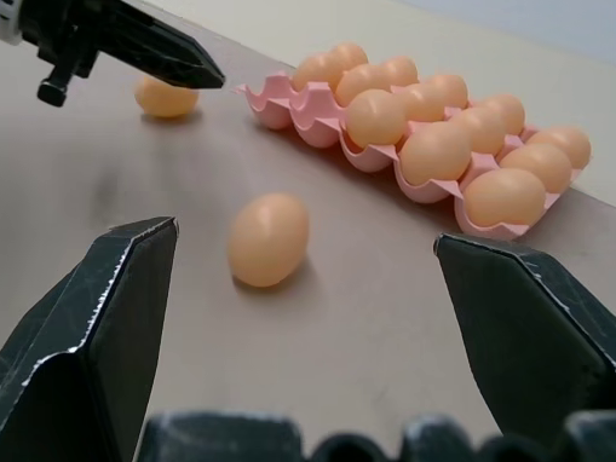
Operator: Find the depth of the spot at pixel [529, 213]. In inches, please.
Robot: Its depth is about 11.0 in.
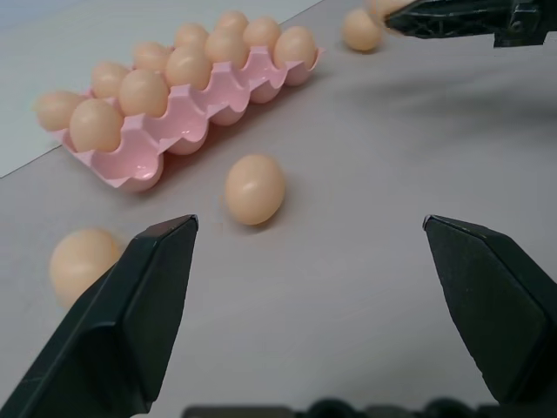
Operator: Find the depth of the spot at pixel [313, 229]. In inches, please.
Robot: Its depth is about 8.5 in.
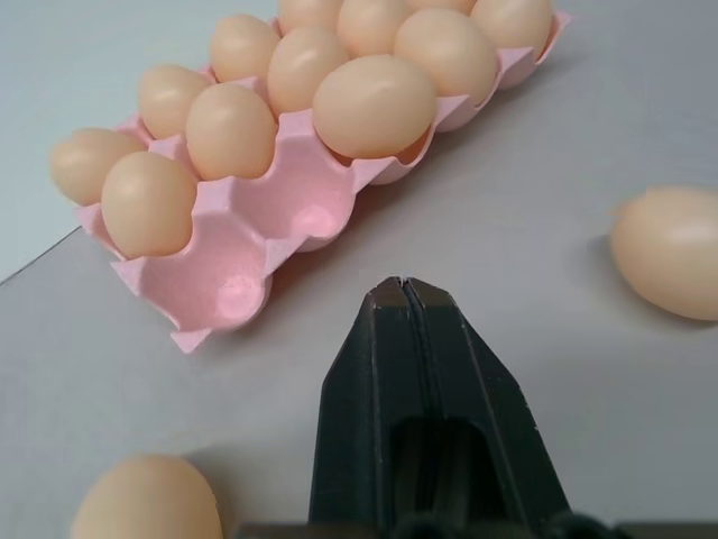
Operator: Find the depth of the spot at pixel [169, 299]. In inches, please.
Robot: Its depth is about 6.6 in.
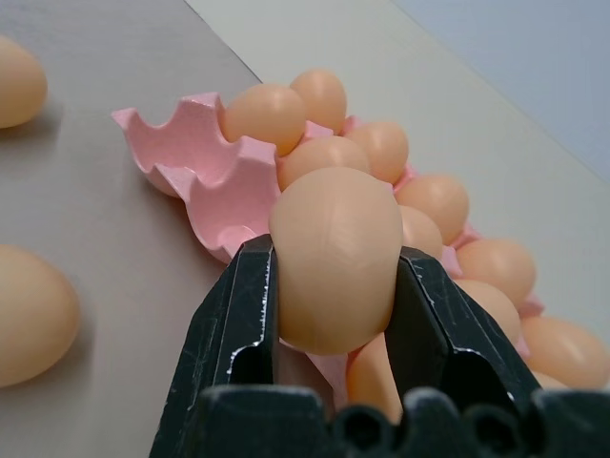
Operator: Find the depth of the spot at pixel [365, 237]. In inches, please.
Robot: Its depth is about 3.2 in.
